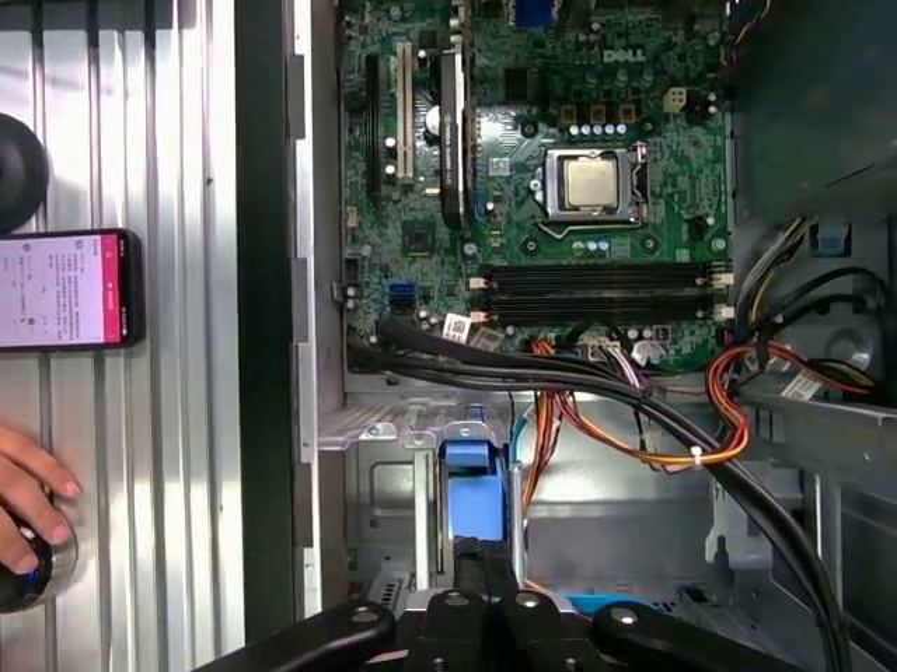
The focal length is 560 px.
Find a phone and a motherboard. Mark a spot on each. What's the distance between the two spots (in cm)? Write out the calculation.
Phone: at (73, 283), depth ≈ 36.4 cm
Motherboard: at (537, 192), depth ≈ 34.9 cm
Difference across the image ≈ 31.0 cm
Depth difference = 36.4 - 34.9 = 1.5 cm
Distance = √(difference across the image² + depth difference²) = √(31.0² + 1.5²) = 31.0 cm
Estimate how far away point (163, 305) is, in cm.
37.6
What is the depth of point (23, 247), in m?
0.366
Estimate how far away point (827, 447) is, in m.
0.255
